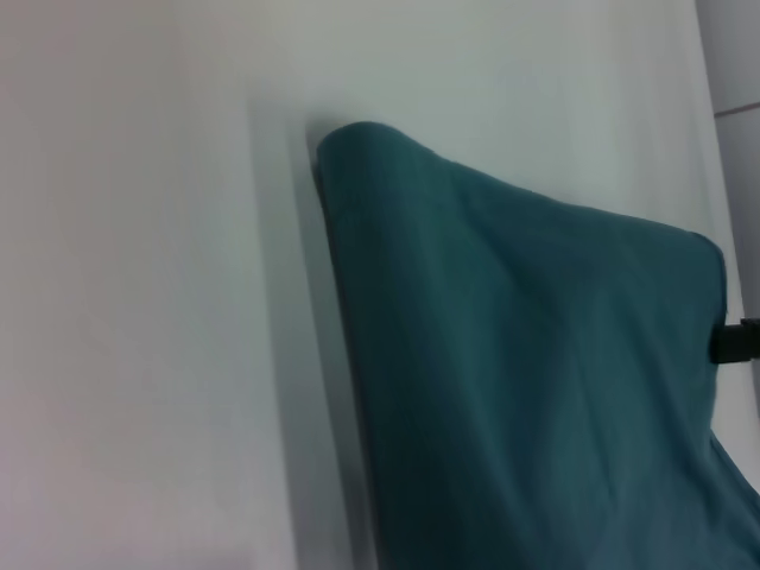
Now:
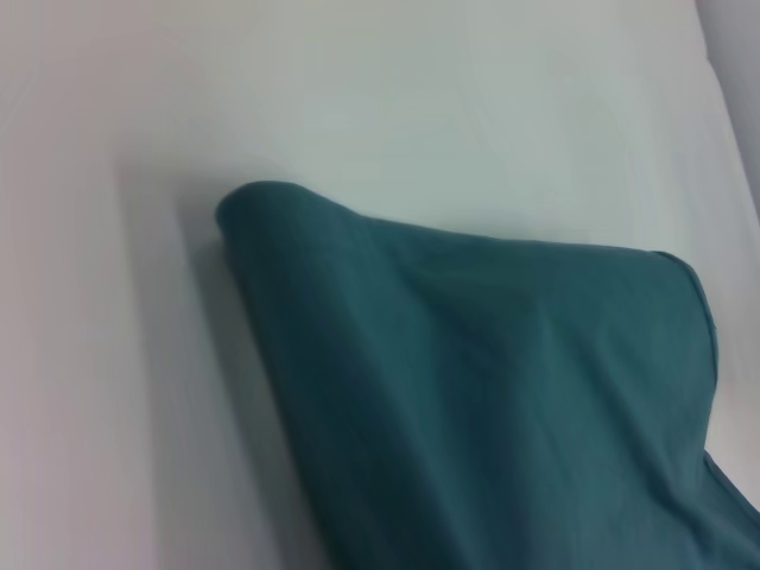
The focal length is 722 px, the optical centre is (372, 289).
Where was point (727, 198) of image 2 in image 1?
[679, 69]
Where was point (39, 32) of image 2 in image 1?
out of view
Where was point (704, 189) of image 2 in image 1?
[655, 55]
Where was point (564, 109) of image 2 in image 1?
out of view
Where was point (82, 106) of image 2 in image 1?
out of view
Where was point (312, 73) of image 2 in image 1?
out of view
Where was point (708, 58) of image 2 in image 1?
out of view
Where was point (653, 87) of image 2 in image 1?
out of view
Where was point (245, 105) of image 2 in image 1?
out of view
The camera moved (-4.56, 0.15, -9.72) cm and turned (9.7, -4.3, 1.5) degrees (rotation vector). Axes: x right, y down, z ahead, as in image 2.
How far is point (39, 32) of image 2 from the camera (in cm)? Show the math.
In image 1: out of view, so can't triangulate
Estimated depth ≈ 18.7 cm
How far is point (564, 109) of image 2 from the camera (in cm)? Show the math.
In image 1: out of view, so can't triangulate
Estimated depth ≈ 44.5 cm
